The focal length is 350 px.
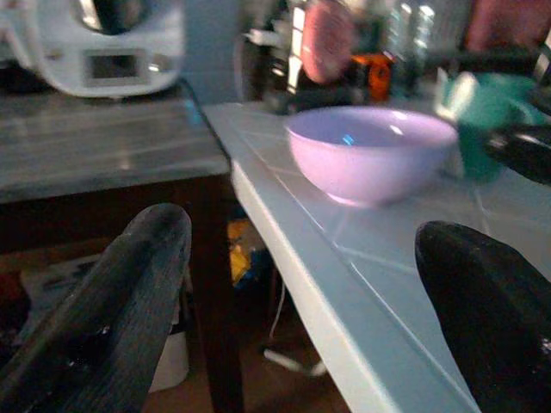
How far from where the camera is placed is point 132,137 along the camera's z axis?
504mm

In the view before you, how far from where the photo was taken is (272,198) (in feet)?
1.074

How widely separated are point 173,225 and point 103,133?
19.92 inches

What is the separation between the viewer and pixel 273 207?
1.018 ft

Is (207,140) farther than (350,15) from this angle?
No

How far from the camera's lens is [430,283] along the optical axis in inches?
3.63

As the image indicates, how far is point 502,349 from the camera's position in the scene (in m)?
0.065

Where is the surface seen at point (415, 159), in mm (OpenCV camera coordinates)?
(102, -34, 252)

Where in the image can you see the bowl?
(369, 151)

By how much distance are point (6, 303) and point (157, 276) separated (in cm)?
114.9

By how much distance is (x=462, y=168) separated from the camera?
1.139 ft

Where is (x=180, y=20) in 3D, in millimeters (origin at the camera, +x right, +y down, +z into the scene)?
(-207, -402, 747)

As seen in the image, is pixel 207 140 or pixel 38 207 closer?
pixel 38 207

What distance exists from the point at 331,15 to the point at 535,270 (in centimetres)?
70.7

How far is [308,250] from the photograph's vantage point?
249 mm

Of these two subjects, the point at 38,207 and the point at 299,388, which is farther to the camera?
the point at 299,388

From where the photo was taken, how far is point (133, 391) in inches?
2.64

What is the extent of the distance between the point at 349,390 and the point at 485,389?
12.1cm
